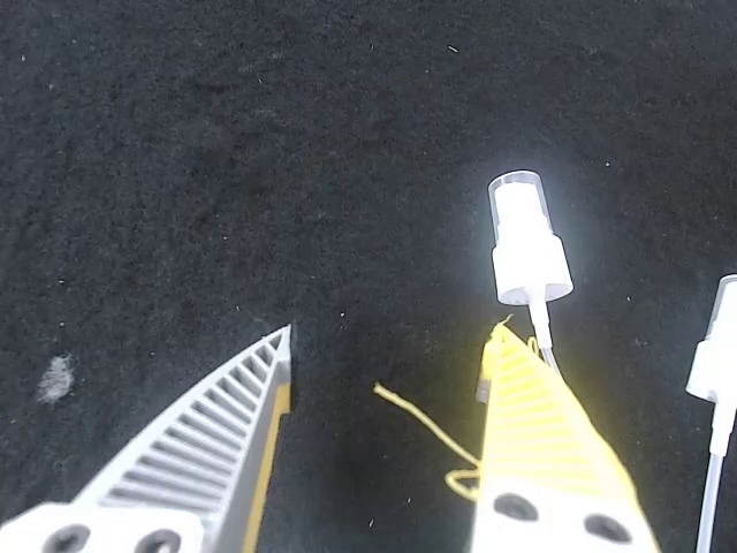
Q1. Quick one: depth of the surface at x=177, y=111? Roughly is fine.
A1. 18 cm

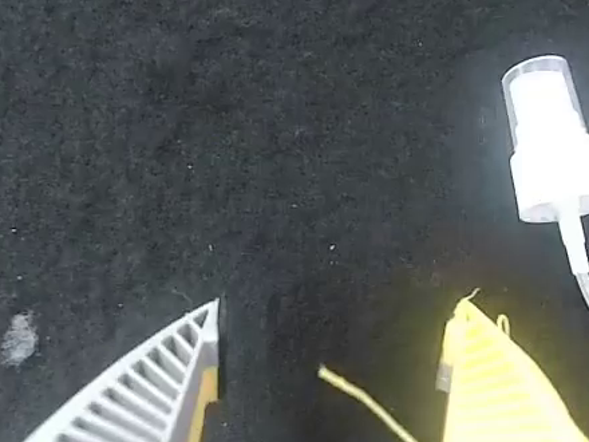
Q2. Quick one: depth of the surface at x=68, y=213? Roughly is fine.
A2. 17 cm

